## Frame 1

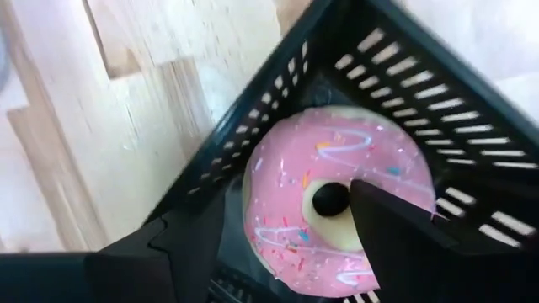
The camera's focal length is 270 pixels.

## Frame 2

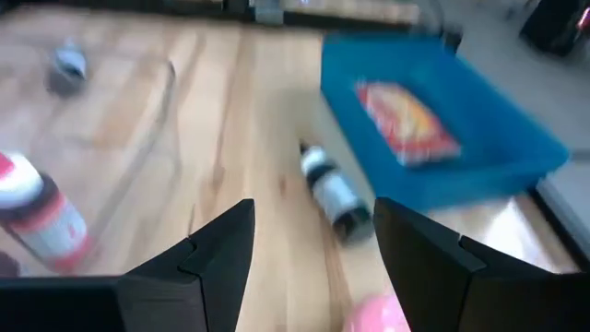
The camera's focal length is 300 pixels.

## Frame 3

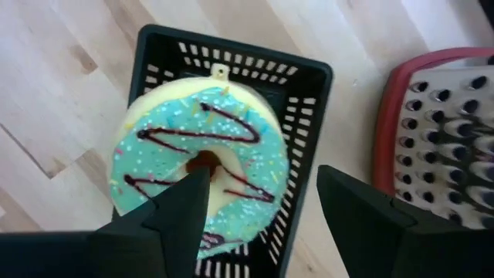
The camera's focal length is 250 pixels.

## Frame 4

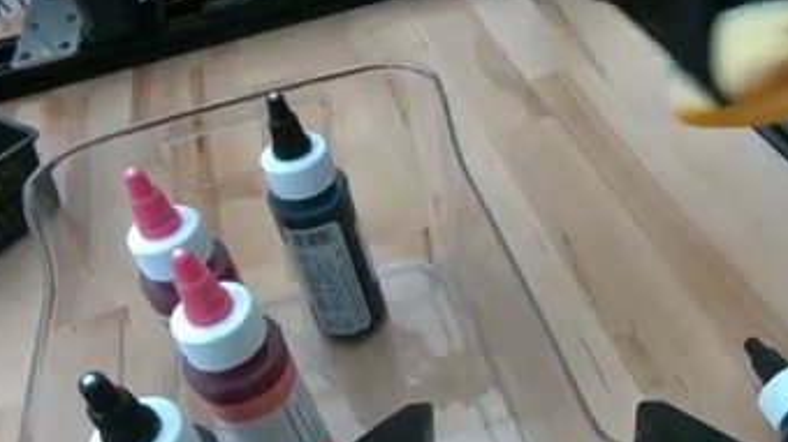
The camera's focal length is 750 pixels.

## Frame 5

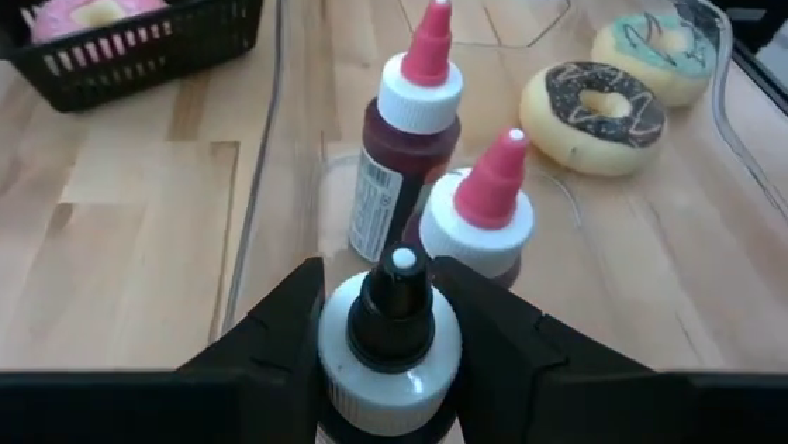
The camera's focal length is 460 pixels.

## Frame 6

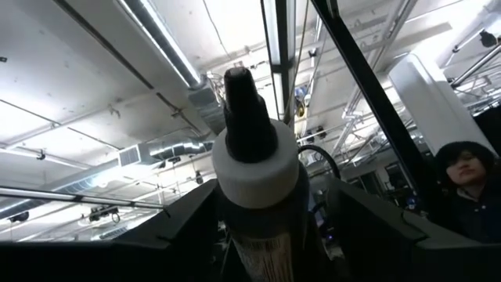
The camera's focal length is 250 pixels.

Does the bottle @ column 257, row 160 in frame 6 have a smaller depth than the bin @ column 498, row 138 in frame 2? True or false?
True.

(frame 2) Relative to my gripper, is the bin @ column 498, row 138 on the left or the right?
Right.

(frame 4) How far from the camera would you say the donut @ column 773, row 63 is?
11.3 inches.

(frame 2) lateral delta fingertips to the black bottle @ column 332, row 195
Right: 0.9 inches.

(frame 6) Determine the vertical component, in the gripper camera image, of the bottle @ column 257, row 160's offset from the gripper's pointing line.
Up: 1.0 inches.

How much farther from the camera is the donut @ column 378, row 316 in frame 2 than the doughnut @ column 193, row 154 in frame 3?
3.9 inches.

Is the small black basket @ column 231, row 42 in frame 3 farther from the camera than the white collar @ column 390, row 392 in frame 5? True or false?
True.

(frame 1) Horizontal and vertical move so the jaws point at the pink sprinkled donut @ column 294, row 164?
Left: 0.0 inches, up: 0.5 inches.

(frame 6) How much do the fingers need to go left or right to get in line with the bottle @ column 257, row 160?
Left: 0.3 inches.

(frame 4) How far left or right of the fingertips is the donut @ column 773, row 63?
Right: 4.1 inches.

